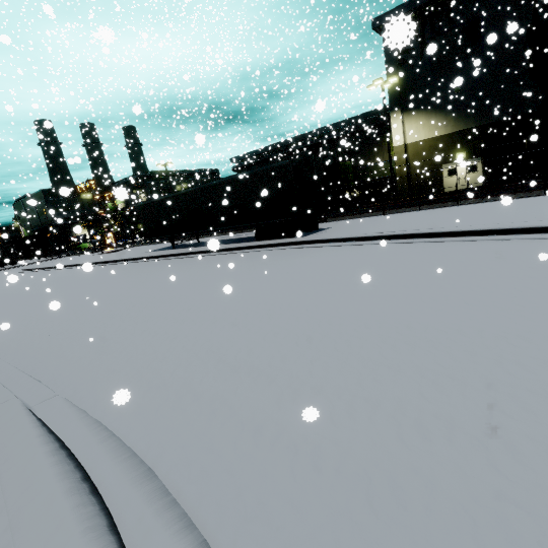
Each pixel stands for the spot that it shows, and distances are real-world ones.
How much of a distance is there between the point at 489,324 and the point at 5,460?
5.41 meters

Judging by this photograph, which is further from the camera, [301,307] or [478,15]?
[478,15]

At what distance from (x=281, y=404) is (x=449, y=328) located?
250cm

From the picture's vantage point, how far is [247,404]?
3.49m

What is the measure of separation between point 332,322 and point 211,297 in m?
4.18

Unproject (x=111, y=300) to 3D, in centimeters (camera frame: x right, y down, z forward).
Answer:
(-532, 89, 1075)

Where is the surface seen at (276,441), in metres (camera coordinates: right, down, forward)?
(0.03, 1.49, 2.85)

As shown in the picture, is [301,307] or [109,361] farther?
[301,307]

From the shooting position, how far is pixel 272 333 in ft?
17.4

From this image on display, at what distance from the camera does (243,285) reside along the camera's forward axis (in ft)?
30.2

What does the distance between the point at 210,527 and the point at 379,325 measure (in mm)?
3419

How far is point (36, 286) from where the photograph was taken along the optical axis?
19.2m

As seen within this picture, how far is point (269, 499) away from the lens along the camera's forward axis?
230 centimetres

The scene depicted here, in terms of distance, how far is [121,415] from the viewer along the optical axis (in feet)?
12.4

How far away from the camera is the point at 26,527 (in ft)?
6.98

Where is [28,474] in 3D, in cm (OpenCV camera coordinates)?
(-196, 161, 263)

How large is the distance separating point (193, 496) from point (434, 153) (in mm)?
33121

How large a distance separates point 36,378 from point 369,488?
5.63m

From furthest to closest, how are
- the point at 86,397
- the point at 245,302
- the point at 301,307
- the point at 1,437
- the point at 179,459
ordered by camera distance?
the point at 245,302, the point at 301,307, the point at 86,397, the point at 1,437, the point at 179,459

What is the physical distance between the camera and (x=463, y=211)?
45.0 feet

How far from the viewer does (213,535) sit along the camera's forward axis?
6.94ft

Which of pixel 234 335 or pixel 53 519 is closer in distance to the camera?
pixel 53 519

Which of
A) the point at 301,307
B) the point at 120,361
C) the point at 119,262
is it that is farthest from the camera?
the point at 119,262
